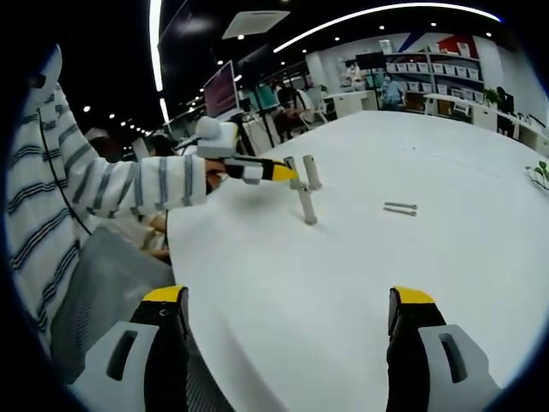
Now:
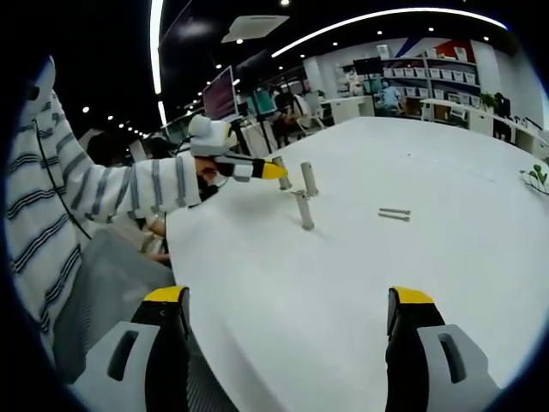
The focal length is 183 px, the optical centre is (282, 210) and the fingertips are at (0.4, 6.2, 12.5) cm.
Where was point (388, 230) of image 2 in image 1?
[392, 225]
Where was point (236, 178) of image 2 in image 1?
[245, 180]
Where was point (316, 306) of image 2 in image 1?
[318, 304]
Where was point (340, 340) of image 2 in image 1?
[341, 338]
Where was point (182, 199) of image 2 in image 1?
[188, 198]
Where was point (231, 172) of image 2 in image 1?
[240, 174]
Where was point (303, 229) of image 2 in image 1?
[305, 224]
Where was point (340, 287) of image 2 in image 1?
[342, 283]
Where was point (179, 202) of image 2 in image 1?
[185, 201]
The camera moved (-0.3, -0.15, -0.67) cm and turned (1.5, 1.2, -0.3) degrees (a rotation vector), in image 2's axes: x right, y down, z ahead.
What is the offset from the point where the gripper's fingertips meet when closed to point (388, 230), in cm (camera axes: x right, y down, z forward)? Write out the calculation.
Same point in image 1: (392, 225)
Lens distortion: too large to triangulate
Depth ≈ 22.6 cm
Right of the camera ≈ 14.9 cm
Down from the camera ≈ 2.9 cm
From the fingertips = (right, down, depth) - fingertips = (14.9, 2.9, 22.6) - (0.4, 6.2, 12.5) = (14.5, -3.3, 10.1) cm
Between the fingers? no
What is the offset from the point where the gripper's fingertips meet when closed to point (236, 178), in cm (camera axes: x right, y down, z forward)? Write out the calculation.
Same point in image 1: (245, 180)
Lens distortion: small
Without the rotation = (245, 180) rotated by (-1.5, -1.2, 0.3) degrees = (241, 185)
Parallax in y = 185 - 178 = 7 px, too small to triangulate
Depth ≈ 30.8 cm
Right of the camera ≈ -8.1 cm
Down from the camera ≈ -5.6 cm
From the fingertips = (right, down, depth) - fingertips = (-8.1, -5.6, 30.8) - (0.4, 6.2, 12.5) = (-8.5, -11.8, 18.3) cm
Between the fingers? no
